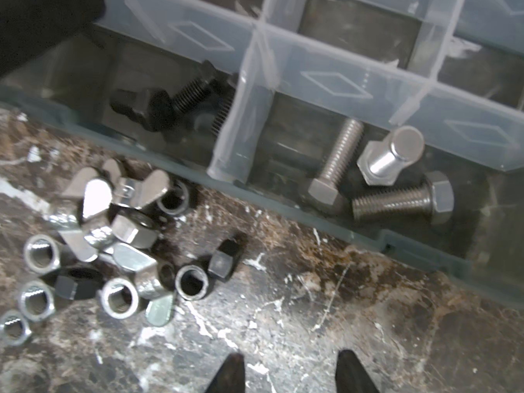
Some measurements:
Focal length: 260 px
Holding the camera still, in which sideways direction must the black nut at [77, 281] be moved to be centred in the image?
Right.

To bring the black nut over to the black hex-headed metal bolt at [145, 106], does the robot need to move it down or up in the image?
Up.

